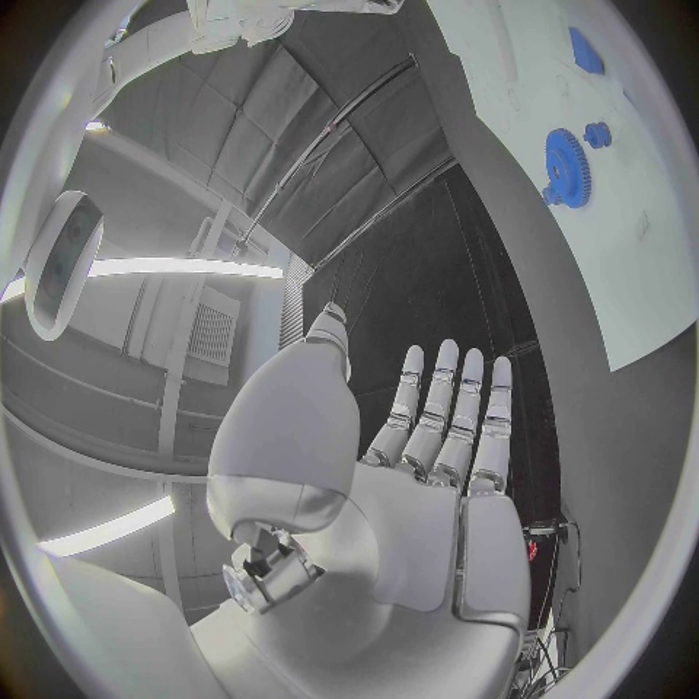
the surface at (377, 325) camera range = 0.87 metres
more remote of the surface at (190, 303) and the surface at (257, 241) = the surface at (257, 241)
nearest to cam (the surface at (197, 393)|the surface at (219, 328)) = the surface at (197, 393)
